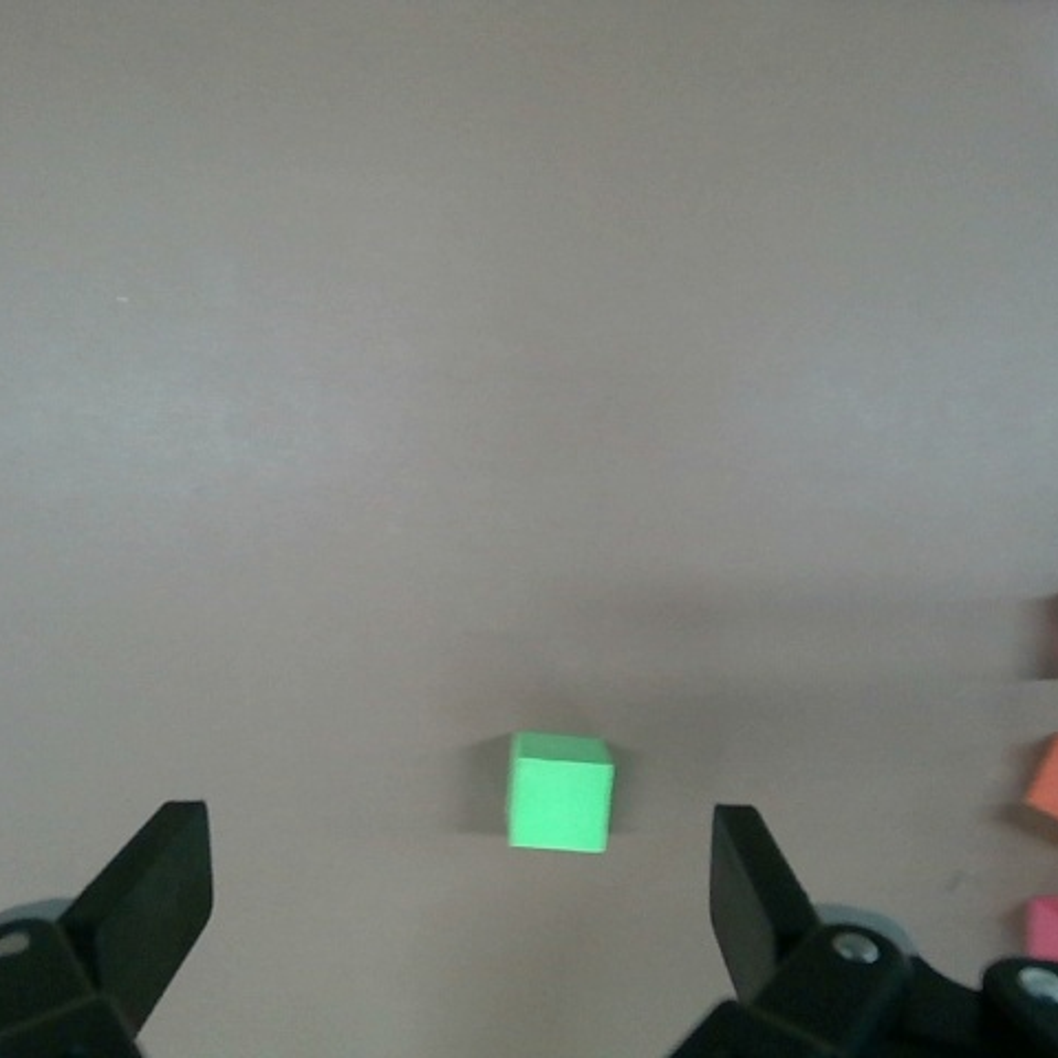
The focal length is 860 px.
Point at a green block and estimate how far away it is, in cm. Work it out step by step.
Location: (563, 772)
Endpoints: (555, 847), (564, 737)
Span in pixels = sqrt((564 - 555)^2 + (847 - 737)^2) = 110 px
Physical span ≈ 7.3 cm
Depth = focal length * physical span / span in pixels = 860 * 7.3 / 110 = 57.1 cm
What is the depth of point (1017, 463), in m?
0.63
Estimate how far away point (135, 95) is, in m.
0.58
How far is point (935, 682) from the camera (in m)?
0.64
